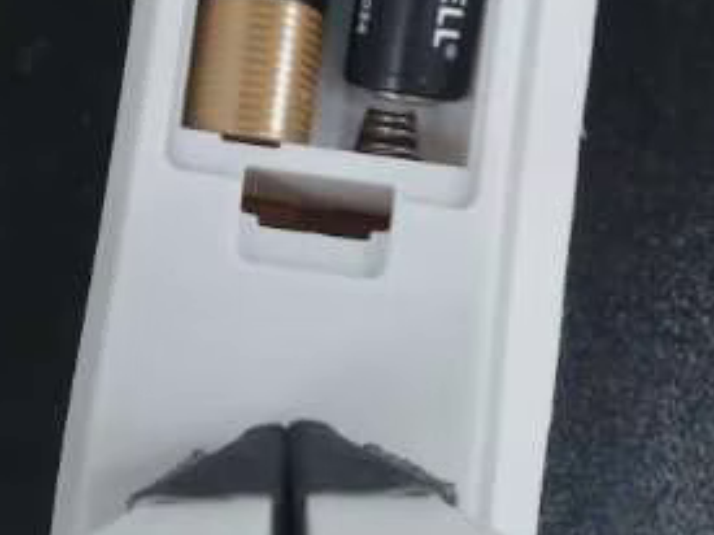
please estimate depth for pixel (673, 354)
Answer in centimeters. Maybe 19.4 centimeters.
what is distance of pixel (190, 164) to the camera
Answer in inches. Looks like 6.5 inches.
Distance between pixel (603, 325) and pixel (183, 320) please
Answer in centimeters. About 5.5 centimeters, straight-line.
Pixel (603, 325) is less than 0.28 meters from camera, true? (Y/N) Y
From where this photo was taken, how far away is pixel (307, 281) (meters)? About 0.165 meters from the camera.
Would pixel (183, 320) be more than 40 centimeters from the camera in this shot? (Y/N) N
